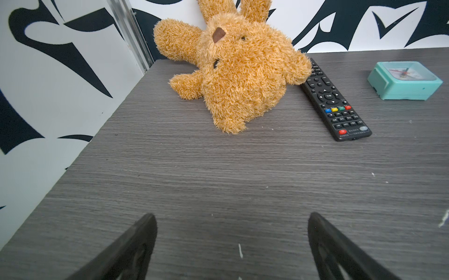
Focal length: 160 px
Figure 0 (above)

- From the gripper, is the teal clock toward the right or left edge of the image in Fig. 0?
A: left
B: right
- B
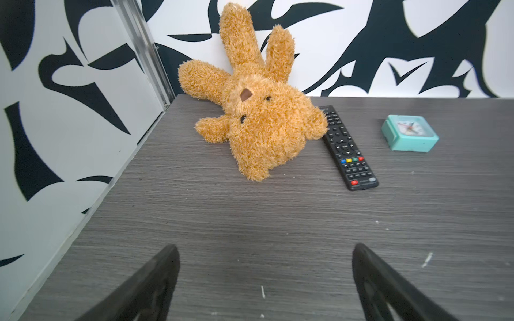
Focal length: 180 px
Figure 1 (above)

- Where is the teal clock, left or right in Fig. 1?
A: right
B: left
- A
